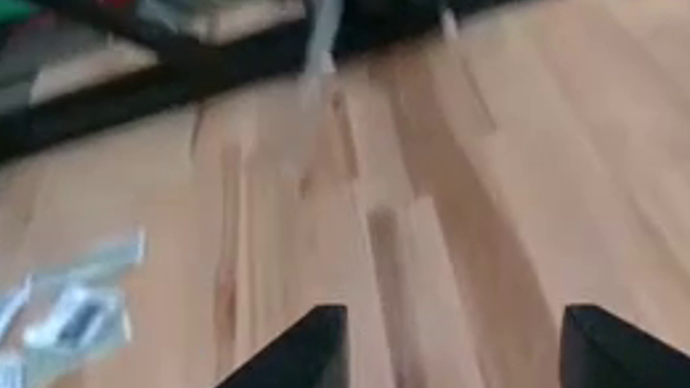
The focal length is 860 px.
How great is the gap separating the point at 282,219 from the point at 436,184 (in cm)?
10.6

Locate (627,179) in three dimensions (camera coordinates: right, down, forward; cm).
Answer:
(16.9, -0.9, 50.6)

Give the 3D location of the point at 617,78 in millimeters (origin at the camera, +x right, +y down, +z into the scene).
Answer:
(191, -81, 592)

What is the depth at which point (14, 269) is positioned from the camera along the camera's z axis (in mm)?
631

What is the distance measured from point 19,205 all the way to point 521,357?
1.483 ft

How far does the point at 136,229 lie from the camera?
0.626 m

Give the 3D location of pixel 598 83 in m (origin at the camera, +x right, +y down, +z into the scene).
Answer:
(0.178, -0.077, 0.593)

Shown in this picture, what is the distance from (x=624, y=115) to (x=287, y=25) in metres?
0.339

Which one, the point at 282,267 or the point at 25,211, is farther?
the point at 25,211

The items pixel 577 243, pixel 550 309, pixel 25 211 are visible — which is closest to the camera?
pixel 550 309

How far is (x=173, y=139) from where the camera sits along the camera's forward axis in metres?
0.714

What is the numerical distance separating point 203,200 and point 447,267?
212mm

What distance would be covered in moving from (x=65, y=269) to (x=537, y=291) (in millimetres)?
335

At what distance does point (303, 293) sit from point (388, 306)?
5.8 cm

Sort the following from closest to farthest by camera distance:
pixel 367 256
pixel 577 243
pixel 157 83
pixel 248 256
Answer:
1. pixel 577 243
2. pixel 367 256
3. pixel 248 256
4. pixel 157 83

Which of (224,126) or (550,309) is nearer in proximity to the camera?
(550,309)

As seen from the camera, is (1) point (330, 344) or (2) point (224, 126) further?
(2) point (224, 126)

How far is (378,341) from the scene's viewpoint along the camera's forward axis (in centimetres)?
46.6

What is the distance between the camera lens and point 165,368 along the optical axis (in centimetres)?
50.2

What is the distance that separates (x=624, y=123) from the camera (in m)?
0.549

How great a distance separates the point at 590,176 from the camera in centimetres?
51.9

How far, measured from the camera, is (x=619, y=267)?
0.455 m

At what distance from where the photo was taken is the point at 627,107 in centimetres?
56.3
